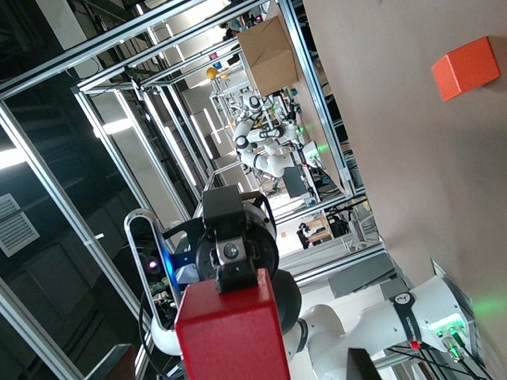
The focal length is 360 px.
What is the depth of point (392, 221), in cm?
126.2
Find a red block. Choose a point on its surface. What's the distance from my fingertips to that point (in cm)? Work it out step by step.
Where the fingertips would meet: at (243, 354), depth ≈ 16.4 cm
Red block: at (470, 65), depth ≈ 41.7 cm
Forward = object depth - fingertip depth = 41.7 - 16.4 = 25.3 cm
Right of the fingertips ≈ 24.9 cm
Down from the fingertips ≈ -24.6 cm
Total distance = sqrt(forward^2 + right^2 + down^2) = sqrt(25.3^2 + 24.9^2 + (-24.6)^2) = 43.2 cm
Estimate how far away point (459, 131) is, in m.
0.558
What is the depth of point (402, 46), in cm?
63.6
